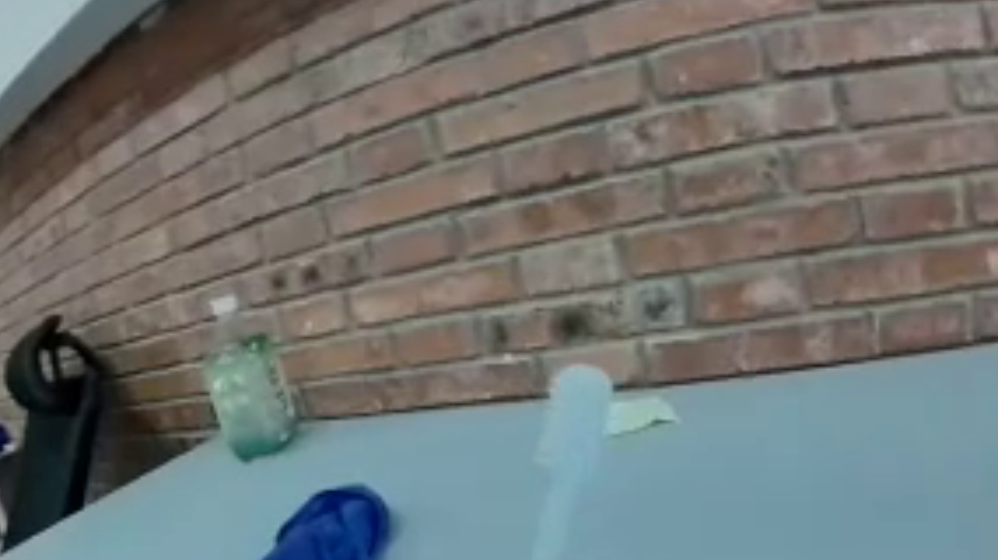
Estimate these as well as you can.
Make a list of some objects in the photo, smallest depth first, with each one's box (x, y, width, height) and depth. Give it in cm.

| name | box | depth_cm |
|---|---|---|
| clear green bottle | [203, 294, 95, 168] | 61.7 |
| black office chair | [4, 315, 101, 235] | 75.4 |

